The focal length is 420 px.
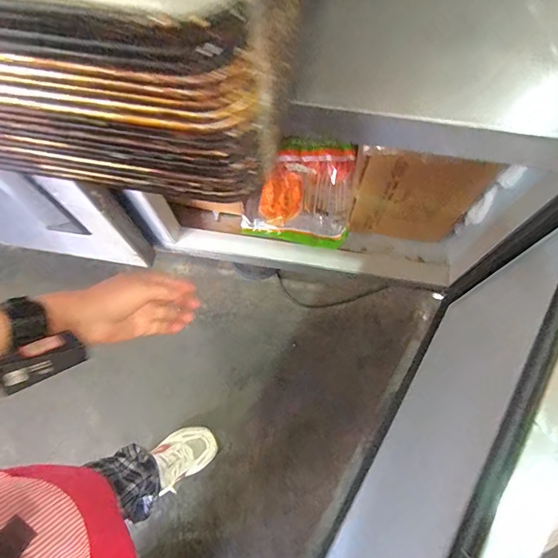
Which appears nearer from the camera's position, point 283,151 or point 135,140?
point 135,140

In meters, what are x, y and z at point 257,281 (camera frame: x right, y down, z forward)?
(-0.060, 0.007, 1.178)

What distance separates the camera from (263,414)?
106.7 centimetres

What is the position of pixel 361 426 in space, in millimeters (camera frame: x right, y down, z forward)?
(204, 369, 1045)

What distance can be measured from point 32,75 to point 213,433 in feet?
3.13

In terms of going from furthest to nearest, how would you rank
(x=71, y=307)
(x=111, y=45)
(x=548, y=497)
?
1. (x=71, y=307)
2. (x=548, y=497)
3. (x=111, y=45)

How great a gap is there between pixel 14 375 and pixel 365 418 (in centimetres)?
86.8

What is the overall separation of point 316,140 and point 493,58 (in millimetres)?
492

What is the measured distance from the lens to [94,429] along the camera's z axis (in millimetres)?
1044

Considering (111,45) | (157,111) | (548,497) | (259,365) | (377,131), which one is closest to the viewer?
(111,45)

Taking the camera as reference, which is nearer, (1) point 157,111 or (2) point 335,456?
(1) point 157,111

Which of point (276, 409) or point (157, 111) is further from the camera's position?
point (276, 409)

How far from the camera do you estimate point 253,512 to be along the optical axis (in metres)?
1.02

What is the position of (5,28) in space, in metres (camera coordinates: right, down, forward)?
(-0.142, -0.130, 0.218)

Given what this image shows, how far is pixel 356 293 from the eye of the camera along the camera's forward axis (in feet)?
3.82

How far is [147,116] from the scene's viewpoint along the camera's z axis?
26.3 cm

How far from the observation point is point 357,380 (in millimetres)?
1058

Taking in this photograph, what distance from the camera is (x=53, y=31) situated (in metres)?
0.21

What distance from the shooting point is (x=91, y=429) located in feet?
3.42

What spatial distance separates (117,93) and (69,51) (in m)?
0.03

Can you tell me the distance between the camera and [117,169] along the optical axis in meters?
0.33

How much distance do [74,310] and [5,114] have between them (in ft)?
0.64

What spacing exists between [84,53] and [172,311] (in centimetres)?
33.9
